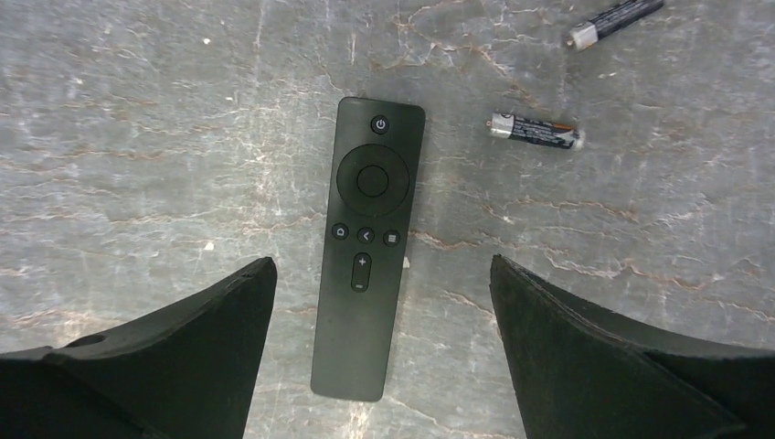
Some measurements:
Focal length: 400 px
Prompt: The battery at x=553, y=134 sideways from the fingers: how far? Roughly is fine.
Response: right: 8 cm

Prompt: How much space is there between your fingertips and the remote control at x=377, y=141? Roughly is fine.
Response: approx. 6 cm

Prompt: With 10 cm more along my pointing direction, would I still be short of the battery at x=553, y=134? Reply YES or NO.
Response: NO

